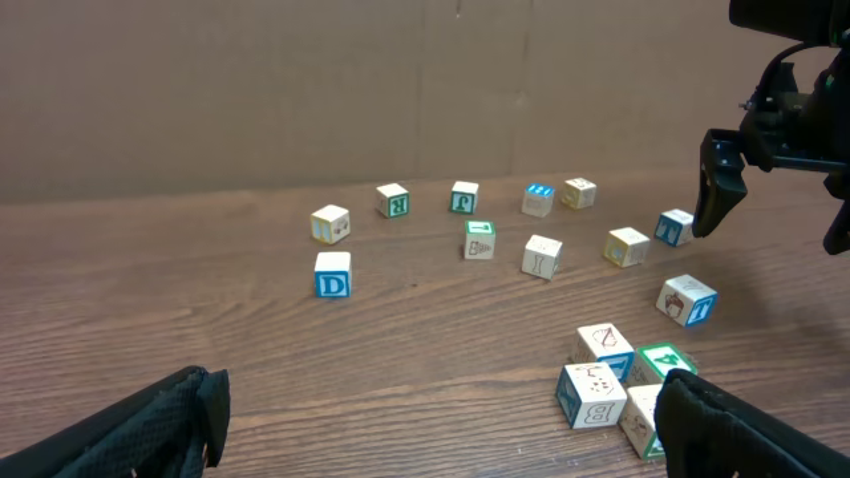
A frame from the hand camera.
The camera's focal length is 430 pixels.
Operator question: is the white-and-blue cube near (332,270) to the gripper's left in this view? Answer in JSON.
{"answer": true}
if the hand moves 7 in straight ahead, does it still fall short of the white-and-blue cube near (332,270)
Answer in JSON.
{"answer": true}
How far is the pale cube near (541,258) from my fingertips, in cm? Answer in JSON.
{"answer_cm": 34.3}
